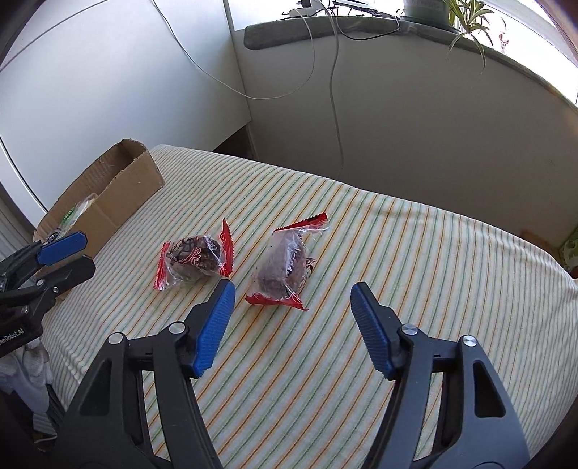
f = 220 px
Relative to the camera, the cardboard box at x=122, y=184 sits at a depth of 22.3 centimetres.
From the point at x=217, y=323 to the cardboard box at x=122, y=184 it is 25.0 centimetres.
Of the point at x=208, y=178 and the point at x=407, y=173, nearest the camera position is the point at x=208, y=178.
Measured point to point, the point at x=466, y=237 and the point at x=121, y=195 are 39.6 centimetres apart.
